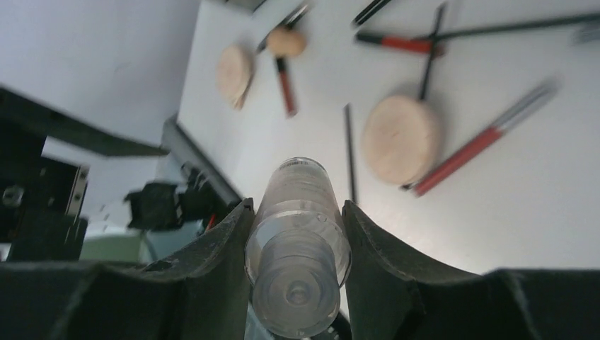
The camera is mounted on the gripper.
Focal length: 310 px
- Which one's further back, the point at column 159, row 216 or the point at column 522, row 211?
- Of the point at column 159, row 216 and the point at column 522, row 211, the one with the larger depth is the point at column 159, row 216.
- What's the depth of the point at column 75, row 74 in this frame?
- The picture puts the point at column 75, row 74 at a depth of 627 mm.
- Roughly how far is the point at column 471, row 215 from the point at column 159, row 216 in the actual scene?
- The estimated distance from the point at column 159, row 216 to the point at column 471, row 215 is 462 mm.
